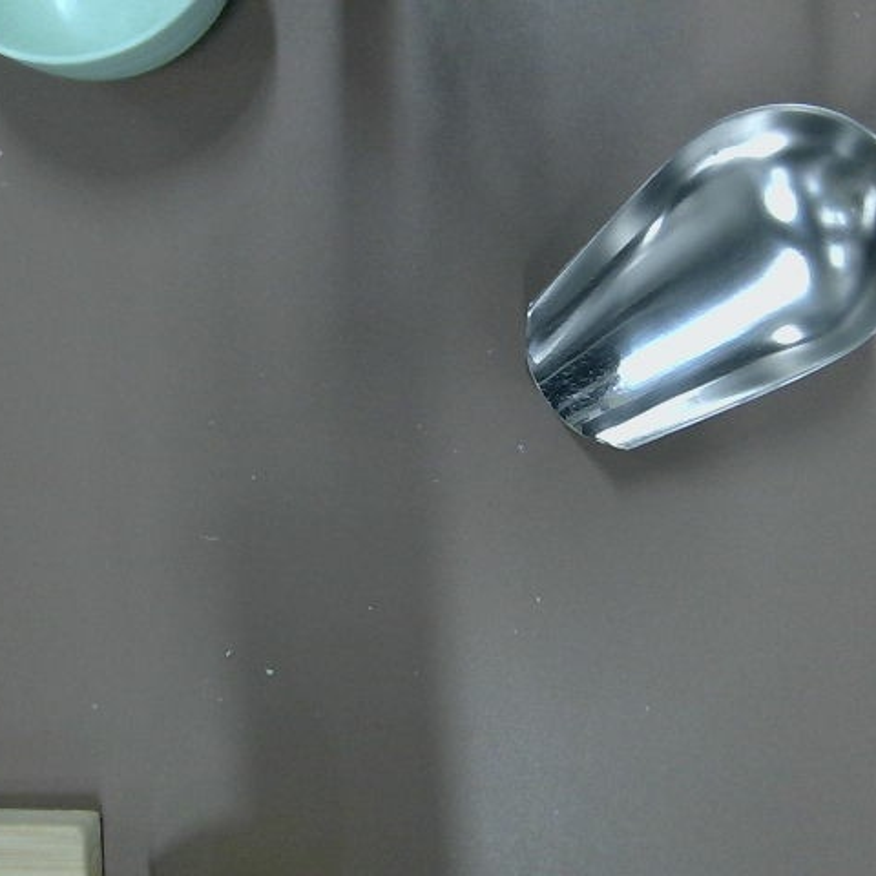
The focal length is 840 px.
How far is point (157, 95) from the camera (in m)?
0.38
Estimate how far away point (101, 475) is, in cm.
37.4
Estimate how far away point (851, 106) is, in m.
0.35
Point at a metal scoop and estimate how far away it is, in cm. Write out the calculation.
Pixel: (725, 274)
Endpoints: (719, 122), (831, 362)
Size in pixels = √((831 − 719)² + (362 − 122)²) = 265 px
Real size ≈ 10.0 cm
Distance from the camera = focal length × real size ÷ size in pixels = 840 × 10.0 ÷ 265 = 31.7 cm
